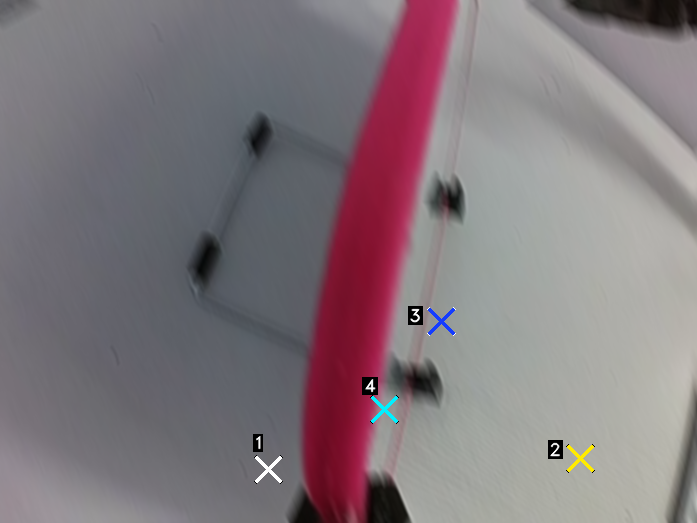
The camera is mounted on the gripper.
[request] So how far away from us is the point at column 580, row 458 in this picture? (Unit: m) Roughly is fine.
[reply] 0.39 meters.
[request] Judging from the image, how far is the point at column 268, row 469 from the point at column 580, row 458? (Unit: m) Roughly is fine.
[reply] 0.24 meters.
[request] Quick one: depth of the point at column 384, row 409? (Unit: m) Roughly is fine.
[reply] 0.35 meters.
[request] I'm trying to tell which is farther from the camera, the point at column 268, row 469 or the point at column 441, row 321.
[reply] The point at column 441, row 321.
